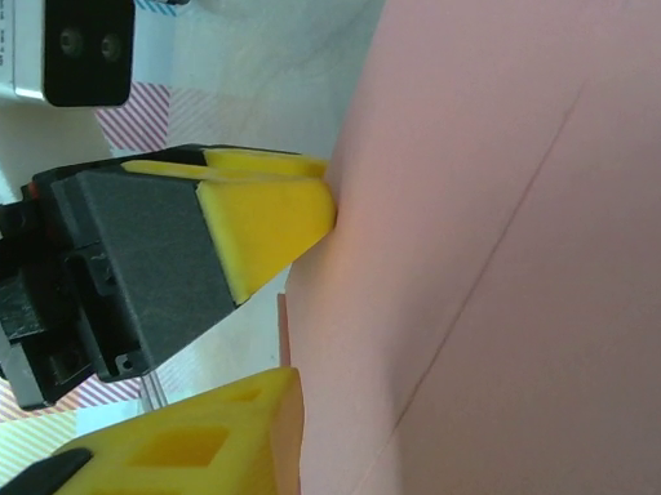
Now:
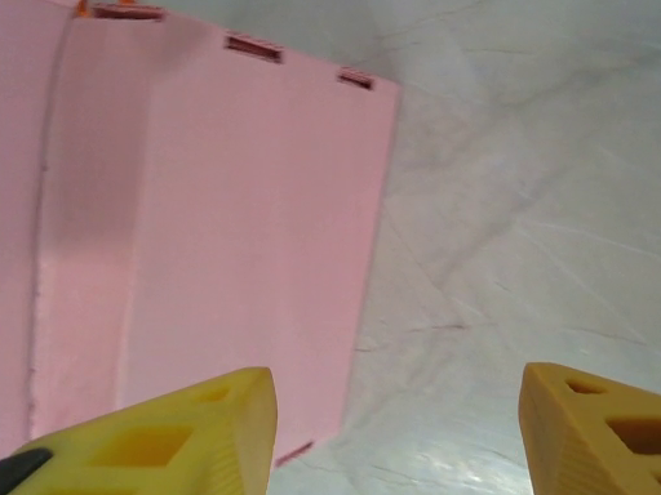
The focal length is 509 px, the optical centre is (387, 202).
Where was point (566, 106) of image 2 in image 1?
out of view
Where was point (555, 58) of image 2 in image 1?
out of view
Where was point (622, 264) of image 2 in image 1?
out of view
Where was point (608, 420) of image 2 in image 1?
on the gripper
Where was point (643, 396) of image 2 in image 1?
on the gripper
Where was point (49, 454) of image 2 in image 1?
on the gripper
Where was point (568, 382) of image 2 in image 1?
on the gripper
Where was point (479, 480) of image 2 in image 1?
out of view
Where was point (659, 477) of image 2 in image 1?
on the gripper
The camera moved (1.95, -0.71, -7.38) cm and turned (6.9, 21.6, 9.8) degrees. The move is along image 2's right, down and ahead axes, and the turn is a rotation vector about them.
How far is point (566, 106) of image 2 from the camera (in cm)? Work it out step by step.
Same point in image 1: out of view, so can't triangulate
Depth: about 16.7 cm
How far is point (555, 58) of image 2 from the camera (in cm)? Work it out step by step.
Same point in image 1: out of view, so can't triangulate
Depth: about 16.9 cm
